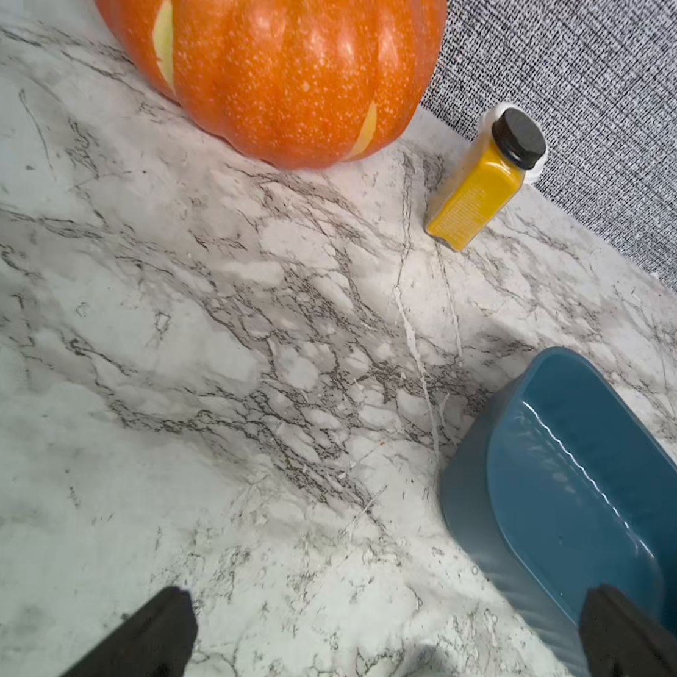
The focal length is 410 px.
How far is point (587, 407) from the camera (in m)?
0.324
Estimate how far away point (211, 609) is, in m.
0.196
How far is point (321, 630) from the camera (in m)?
0.216
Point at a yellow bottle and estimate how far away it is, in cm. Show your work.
Position in the image: (508, 148)
Opposite edges: (461, 162), (511, 198)
Size in the image = sqrt((511 - 461)**2 + (198 - 162)**2) = 62 px
Actual size ~ 4.7 cm
Distance = focal length * actual size / size in the image = 410 * 4.7 / 62 = 31.1 cm
